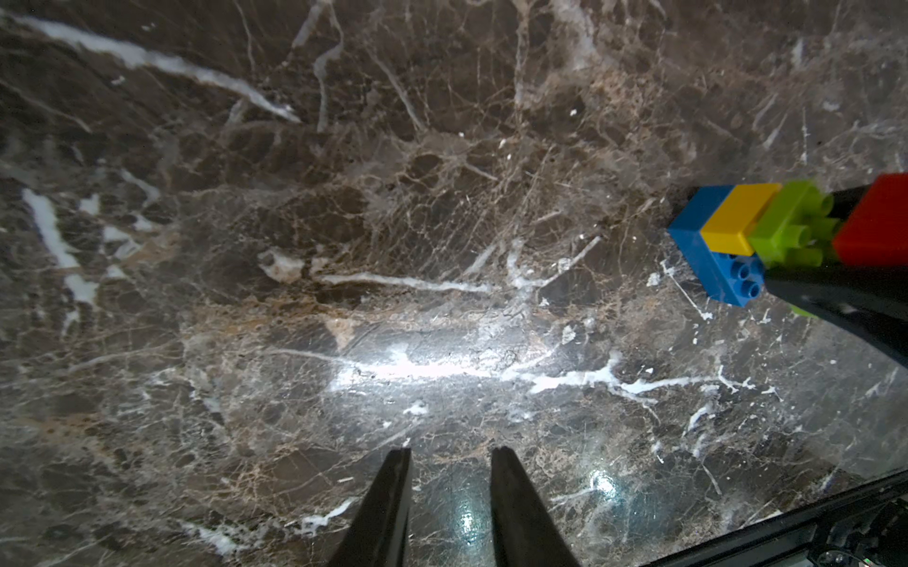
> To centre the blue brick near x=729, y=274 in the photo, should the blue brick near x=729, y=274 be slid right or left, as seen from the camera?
left
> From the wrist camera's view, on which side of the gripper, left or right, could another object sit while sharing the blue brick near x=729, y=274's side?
right
